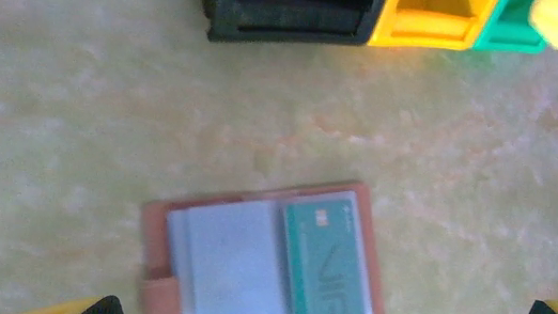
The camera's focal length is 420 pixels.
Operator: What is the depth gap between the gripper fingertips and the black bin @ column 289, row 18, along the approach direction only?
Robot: The black bin @ column 289, row 18: 20.4 centimetres.
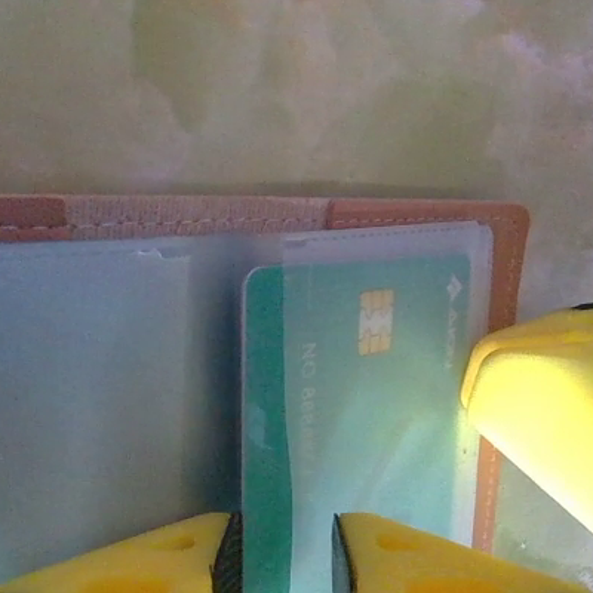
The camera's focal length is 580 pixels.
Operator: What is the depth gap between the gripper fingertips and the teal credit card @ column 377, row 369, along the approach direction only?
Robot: The teal credit card @ column 377, row 369: 1.8 centimetres.
